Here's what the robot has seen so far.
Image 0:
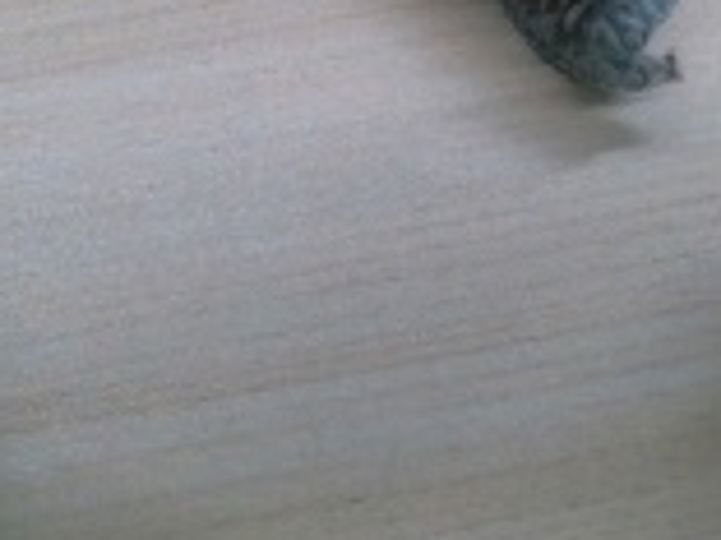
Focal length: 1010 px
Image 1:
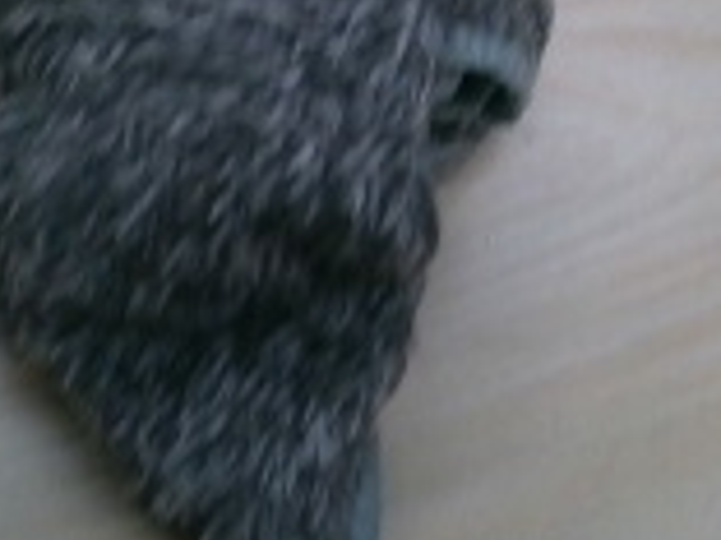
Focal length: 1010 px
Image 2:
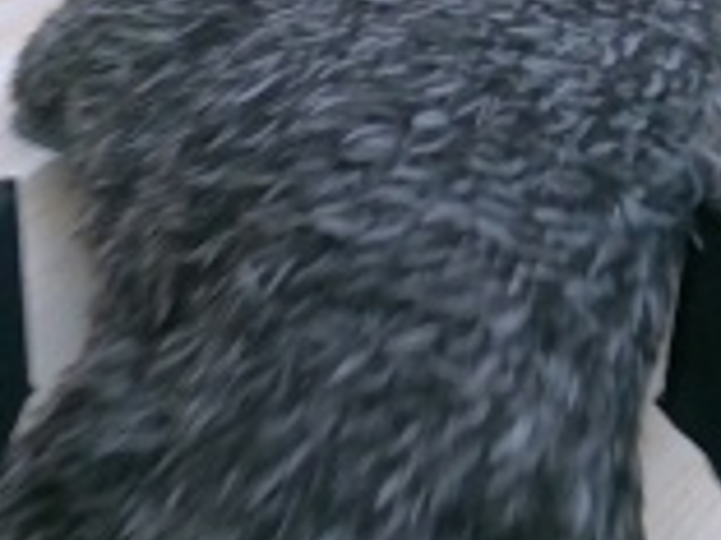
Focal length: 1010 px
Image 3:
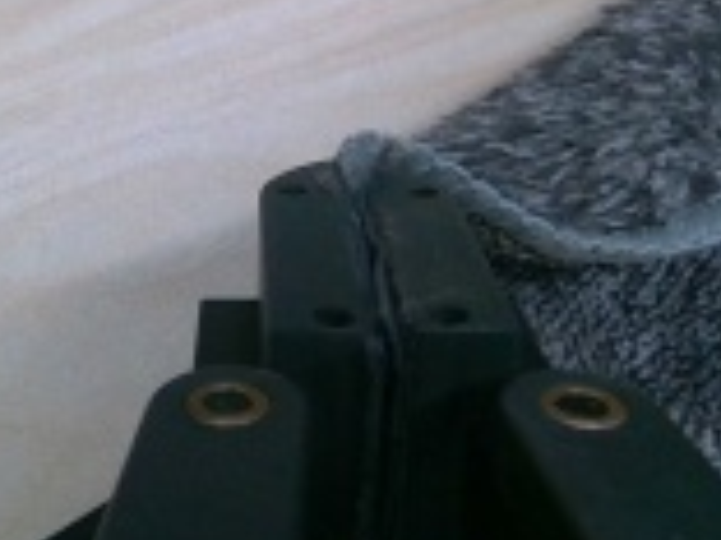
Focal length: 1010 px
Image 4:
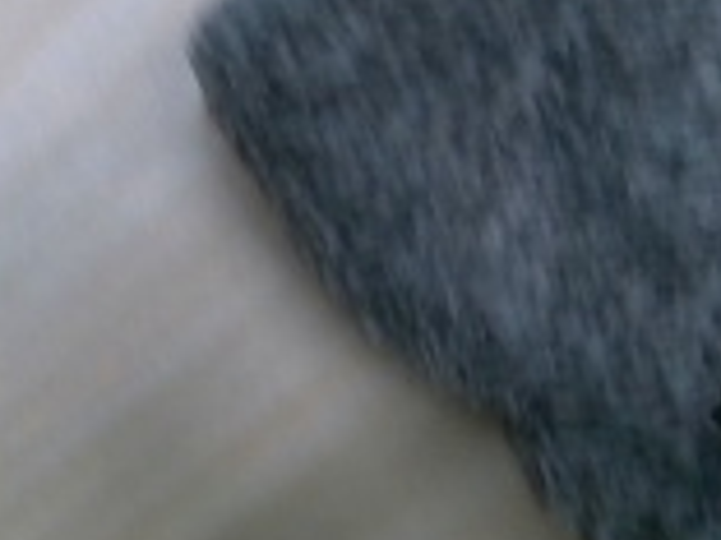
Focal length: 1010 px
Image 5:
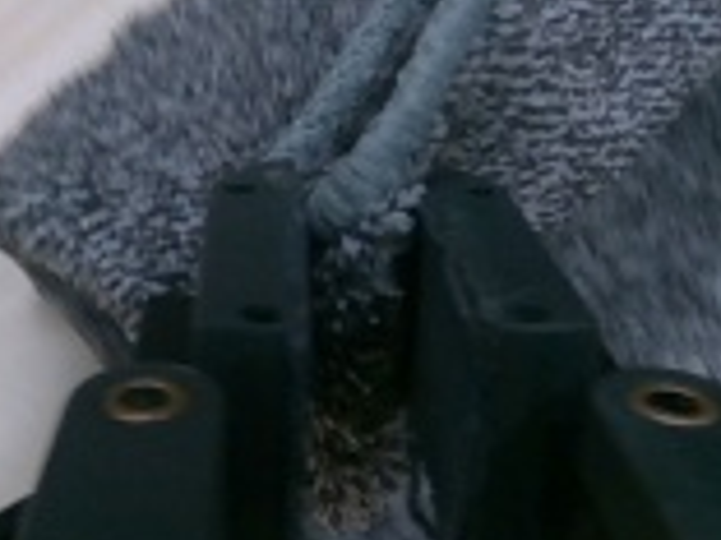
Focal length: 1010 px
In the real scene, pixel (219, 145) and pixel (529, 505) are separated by 0.080 m, point to point.
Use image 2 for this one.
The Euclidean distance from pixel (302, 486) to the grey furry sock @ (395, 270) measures 0.019 m.
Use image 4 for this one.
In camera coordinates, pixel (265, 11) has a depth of 0.118 m.
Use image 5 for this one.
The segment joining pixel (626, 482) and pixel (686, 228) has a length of 0.129 m.
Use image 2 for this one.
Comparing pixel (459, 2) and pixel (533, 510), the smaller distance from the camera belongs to pixel (533, 510).
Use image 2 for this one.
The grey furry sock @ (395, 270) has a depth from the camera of 0.085 m.
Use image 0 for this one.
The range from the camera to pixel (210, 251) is 0.107 m.
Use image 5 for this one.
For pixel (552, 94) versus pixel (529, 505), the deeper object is pixel (552, 94).
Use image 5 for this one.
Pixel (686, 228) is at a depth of 0.186 m.
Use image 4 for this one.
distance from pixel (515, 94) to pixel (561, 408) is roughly 0.038 m
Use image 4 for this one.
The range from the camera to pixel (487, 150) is 0.123 m.
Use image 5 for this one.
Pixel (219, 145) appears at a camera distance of 0.141 m.
